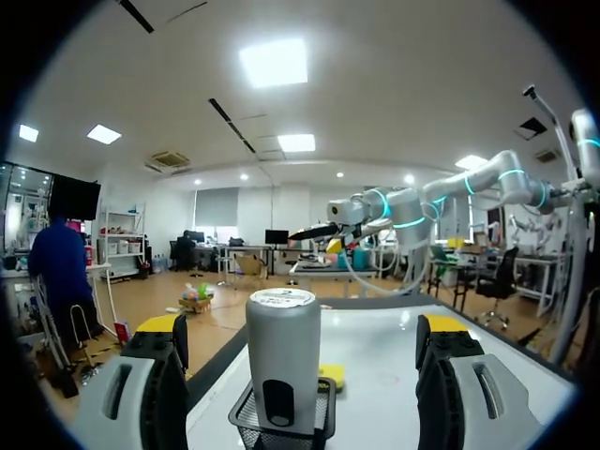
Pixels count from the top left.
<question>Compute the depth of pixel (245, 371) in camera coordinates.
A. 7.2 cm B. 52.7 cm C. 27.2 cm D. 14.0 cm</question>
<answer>C. 27.2 cm</answer>
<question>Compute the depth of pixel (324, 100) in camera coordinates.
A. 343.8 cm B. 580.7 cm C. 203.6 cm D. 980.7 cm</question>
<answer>C. 203.6 cm</answer>
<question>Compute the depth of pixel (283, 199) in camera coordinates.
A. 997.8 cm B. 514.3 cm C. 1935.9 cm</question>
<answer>B. 514.3 cm</answer>
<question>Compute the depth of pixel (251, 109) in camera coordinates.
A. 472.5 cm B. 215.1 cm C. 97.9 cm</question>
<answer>B. 215.1 cm</answer>
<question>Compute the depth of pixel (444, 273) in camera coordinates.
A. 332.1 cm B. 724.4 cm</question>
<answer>A. 332.1 cm</answer>
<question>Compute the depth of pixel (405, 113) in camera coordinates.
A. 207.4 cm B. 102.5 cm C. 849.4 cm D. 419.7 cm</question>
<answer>A. 207.4 cm</answer>
